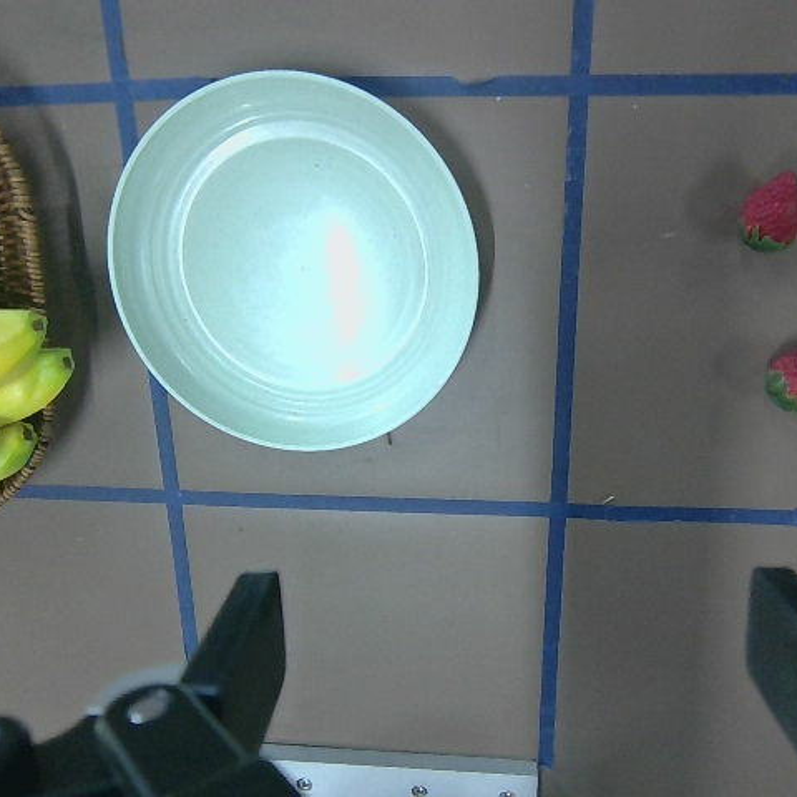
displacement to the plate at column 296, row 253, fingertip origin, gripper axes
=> left 10.5 centimeters, then up 6.0 centimeters, then forward 27.5 centimeters
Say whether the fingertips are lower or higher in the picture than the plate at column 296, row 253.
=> lower
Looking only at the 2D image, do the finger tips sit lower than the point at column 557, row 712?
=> no
